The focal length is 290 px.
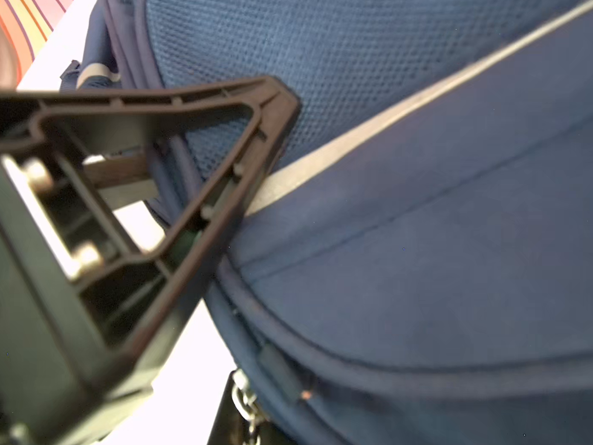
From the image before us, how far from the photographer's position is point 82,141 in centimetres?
7.1

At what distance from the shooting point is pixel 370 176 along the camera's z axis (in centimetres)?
7.0

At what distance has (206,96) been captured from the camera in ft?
0.27

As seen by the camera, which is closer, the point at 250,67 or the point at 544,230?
the point at 544,230

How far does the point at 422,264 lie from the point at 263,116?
0.05 meters

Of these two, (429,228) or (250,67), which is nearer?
(429,228)

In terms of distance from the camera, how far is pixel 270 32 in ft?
0.28

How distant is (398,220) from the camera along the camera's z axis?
0.07m

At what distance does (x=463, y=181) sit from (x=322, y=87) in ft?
0.13

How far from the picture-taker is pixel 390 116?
72mm

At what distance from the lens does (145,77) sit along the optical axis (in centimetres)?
9.7

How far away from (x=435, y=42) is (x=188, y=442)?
205 mm

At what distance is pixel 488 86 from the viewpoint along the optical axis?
6.7 cm

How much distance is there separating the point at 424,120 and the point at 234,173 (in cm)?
4.6

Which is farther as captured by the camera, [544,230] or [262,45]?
[262,45]

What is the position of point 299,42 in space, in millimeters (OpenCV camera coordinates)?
(0, -48, 82)

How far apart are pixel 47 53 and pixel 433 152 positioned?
43.0 cm

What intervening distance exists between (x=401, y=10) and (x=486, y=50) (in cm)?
2.2

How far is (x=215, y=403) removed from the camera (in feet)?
0.54

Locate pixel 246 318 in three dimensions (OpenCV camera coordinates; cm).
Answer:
(-1.4, 2.5, 7.9)

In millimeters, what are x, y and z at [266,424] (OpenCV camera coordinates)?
(-8, 47, 72)
